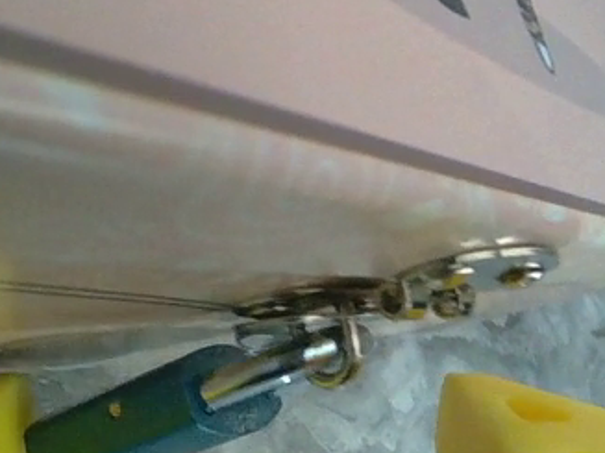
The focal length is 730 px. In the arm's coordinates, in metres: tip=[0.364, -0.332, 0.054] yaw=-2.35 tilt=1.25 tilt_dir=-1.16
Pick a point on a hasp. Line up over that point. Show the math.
Hasp: at (446, 296)
Where the gripper would land: (227, 409)
Error right in the image ≈ 0.002 m
Error up in the image ≈ 0.008 m
Image right, in the arm's axes = (cos(yaw), sin(yaw)) = (cos(-2.35), sin(-2.35)) = (-0.703, -0.711)
Image up, in the arm's axes = (-sin(yaw), cos(yaw)) = (0.711, -0.703)
Move = error right * image right + error up * image up = 0.002 * (-0.703, -0.711) + 0.008 * (0.711, -0.703) = (0.004, -0.007) m
Goal = tip + move = (0.364, -0.332) + (0.004, -0.007) = (0.368, -0.339) m
Distance to move = sqrt(0.004^2 + (-0.007)^2) = 0.008 m
Already lined up (within 0.02 m)? 0.008 < 0.02, so yes
